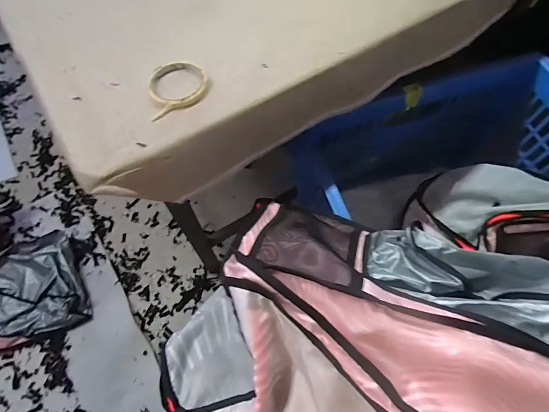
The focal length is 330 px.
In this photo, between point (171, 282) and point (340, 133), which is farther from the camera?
point (171, 282)

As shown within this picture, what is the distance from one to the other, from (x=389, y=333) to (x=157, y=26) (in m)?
0.599

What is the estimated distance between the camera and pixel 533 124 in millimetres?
826

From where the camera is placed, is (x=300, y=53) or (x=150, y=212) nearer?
(x=300, y=53)

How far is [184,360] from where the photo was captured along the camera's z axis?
0.481 meters

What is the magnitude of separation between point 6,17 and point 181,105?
408 millimetres

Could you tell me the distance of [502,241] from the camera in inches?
30.55

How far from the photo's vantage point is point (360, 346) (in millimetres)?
379

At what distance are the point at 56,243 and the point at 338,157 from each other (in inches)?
38.32

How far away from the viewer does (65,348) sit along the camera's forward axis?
1022 mm

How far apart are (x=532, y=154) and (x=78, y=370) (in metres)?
1.397

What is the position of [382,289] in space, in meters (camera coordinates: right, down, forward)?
(0.133, 0.103, 0.414)

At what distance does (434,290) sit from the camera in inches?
17.36

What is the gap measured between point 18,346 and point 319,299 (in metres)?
1.081

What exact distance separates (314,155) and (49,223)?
3.284ft

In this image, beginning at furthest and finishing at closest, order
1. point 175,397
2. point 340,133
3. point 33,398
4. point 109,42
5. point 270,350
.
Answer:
point 33,398
point 340,133
point 109,42
point 175,397
point 270,350

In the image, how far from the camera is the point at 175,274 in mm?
1136

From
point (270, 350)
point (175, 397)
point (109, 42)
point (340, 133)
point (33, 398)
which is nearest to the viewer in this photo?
point (270, 350)

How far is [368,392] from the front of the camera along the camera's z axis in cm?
34.3

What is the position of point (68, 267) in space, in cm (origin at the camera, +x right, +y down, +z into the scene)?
(-67.0, 20.0, 108.5)

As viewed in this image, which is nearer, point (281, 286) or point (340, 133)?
point (281, 286)

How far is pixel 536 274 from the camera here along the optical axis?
49.5 centimetres

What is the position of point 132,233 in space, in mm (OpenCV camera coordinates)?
(-514, 100, 1208)
